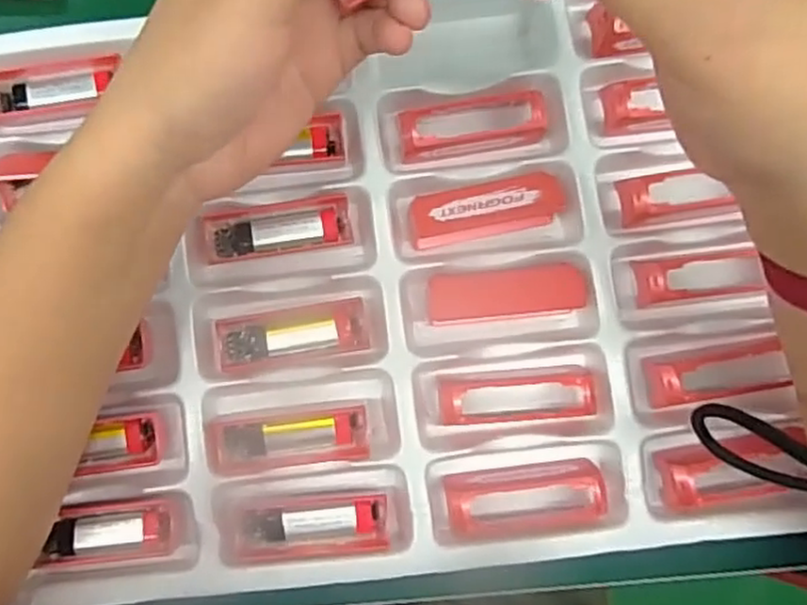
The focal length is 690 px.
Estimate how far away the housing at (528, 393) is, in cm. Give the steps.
Edges: (438, 401), (597, 391)
True size ~ 8.5 cm
Apparent size = sqrt((597 - 438)**2 + (401 - 391)**2) = 159 px
Distance from the camera = focal length * true size / apparent size = 690 * 8.5 / 159 = 36.9 cm
